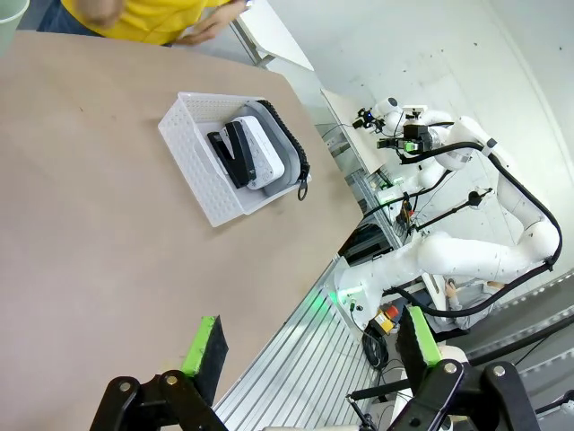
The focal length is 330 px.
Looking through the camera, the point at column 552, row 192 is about 2.8 metres away.
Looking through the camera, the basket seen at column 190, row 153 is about 0.5 metres away.
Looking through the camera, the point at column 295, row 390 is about 0.7 metres away.
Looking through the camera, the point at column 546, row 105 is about 2.6 metres away.
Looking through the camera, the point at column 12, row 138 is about 0.3 metres away.
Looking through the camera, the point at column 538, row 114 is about 2.6 metres away.
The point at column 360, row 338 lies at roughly 1.0 metres from the camera.
